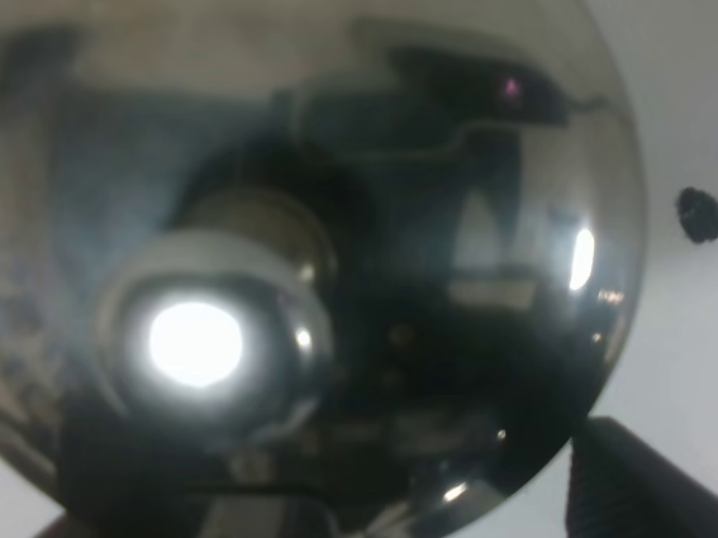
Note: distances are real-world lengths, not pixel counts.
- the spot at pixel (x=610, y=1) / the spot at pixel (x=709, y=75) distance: 2.4cm
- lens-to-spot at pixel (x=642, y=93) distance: 15.5cm
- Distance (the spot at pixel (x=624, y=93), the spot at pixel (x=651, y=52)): 0.9cm
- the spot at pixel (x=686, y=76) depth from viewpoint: 15.3cm
